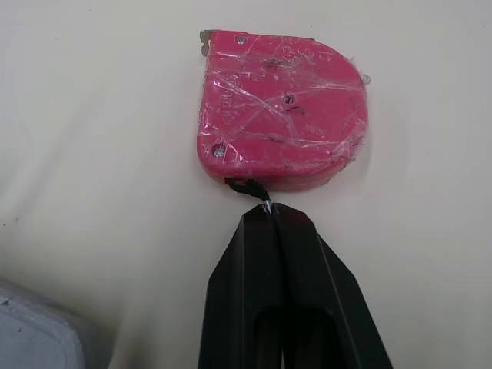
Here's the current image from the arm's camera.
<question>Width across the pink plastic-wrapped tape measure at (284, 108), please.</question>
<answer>2.2 inches</answer>
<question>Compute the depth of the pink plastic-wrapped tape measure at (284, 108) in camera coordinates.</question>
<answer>4.0 inches from the camera.</answer>
